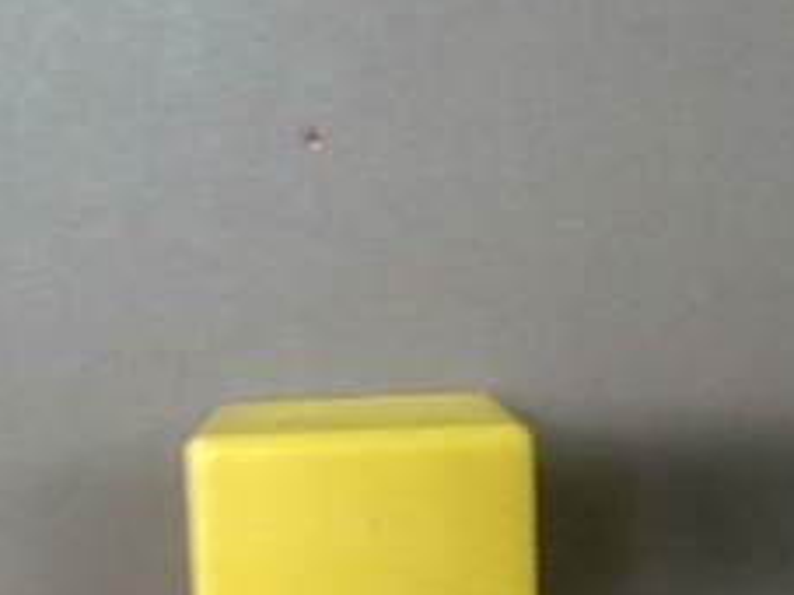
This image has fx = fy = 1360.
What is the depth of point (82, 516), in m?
0.243
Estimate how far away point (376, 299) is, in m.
0.236
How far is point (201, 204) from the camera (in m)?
0.233
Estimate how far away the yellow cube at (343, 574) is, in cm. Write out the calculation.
Actual span ≈ 4.9 cm
Opposite edges: (194, 574), (536, 574)
Span in pixels = 536 - 194 = 342 px
Distance from the camera = focal length × actual span / span in pixels = 1360 × 4.9 / 342 = 19.5 cm
